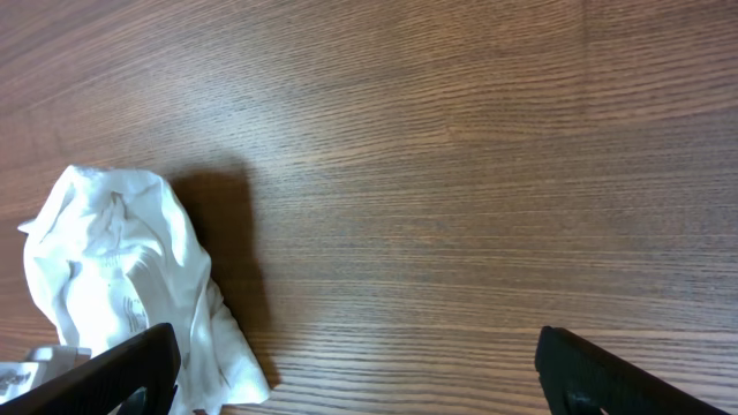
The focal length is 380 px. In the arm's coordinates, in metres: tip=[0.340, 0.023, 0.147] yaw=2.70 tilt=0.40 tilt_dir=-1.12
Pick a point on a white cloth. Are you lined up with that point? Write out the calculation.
White cloth: pixel (117, 259)
Going straight down, the gripper lands at: (442, 218)
Gap right in the image ≈ -0.203 m
Gap up in the image ≈ -0.030 m
Image right, in the arm's axes = (cos(yaw), sin(yaw)) = (cos(2.70), sin(2.70)) = (-0.904, 0.427)
Image up, in the arm's axes = (-sin(yaw), cos(yaw)) = (-0.427, -0.904)
Move = gap right × image right + gap up × image up = -0.203 × (-0.904, 0.427) + (-0.030) × (-0.427, -0.904) = (0.196, -0.060) m
Goal = tip + move = (0.340, 0.023) + (0.196, -0.060) = (0.536, -0.037) m
Length of the move = √(0.196² + (-0.060)²) = 0.205 m
Lined up (within 0.02 m)? 0.205 ≥ 0.02, so no
